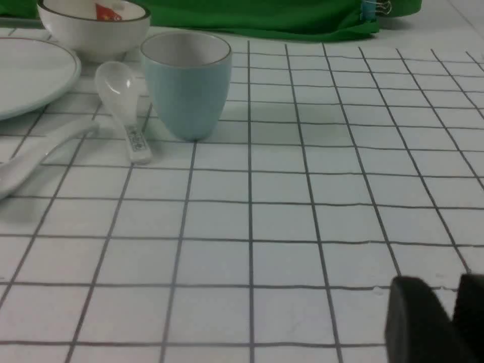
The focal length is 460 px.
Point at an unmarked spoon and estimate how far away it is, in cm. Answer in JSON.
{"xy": [4, 168], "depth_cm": 36.2}
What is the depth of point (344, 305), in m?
0.281
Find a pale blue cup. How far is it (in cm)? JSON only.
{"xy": [188, 85], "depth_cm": 36.6}
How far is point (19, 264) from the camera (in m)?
0.289
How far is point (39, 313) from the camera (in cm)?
26.3
